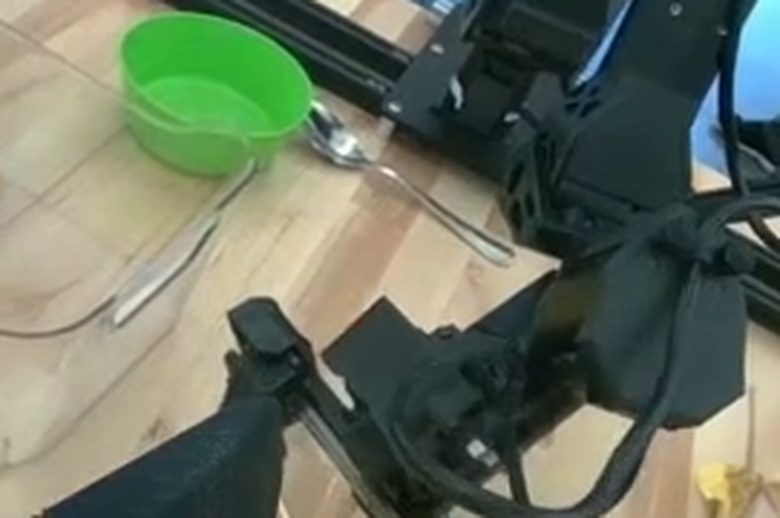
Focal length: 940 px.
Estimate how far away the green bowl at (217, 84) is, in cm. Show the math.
True size ≈ 11.7 cm
Edge pixels: (125, 93), (312, 93)
Apparent size = 312 - 125 = 187 px
Depth = focal length · true size / apparent size = 940 · 11.7 / 187 = 58.8 cm
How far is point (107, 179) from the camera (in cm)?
53.5
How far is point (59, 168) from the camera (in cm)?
52.6
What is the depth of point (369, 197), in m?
0.623
